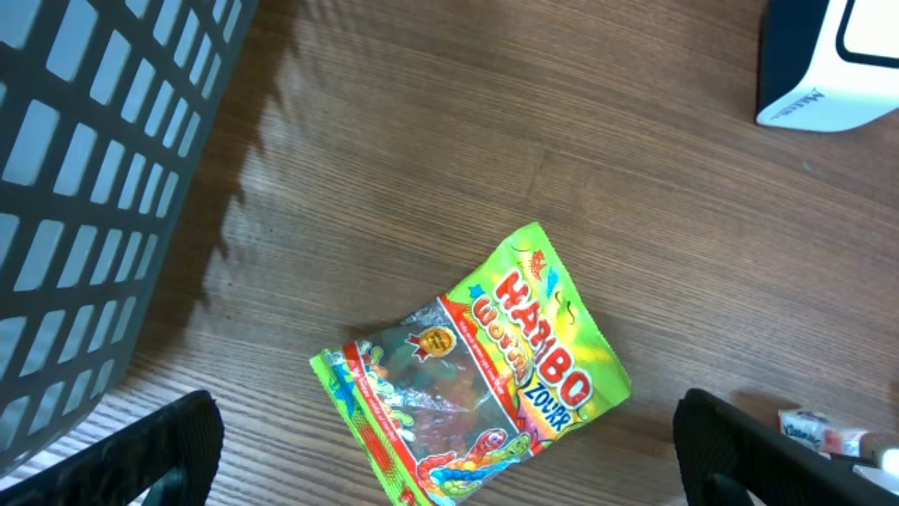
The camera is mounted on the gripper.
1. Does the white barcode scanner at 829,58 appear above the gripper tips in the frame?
Yes.
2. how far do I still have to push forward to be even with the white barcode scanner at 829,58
That'd be 10.0 inches.
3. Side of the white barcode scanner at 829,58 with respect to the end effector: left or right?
I'd say right.
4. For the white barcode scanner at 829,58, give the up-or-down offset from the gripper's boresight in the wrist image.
I'd say 2.2 inches up.
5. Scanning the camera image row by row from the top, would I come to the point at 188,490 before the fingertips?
No.
